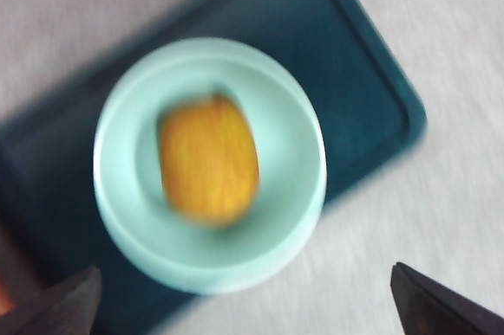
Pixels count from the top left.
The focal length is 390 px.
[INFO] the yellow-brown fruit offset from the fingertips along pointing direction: 0.11 m
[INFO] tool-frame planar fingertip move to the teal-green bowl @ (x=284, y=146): 0.02 m to the right and 0.00 m up
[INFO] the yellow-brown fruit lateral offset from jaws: 0.02 m to the left
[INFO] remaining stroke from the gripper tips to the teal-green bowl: 0.14 m
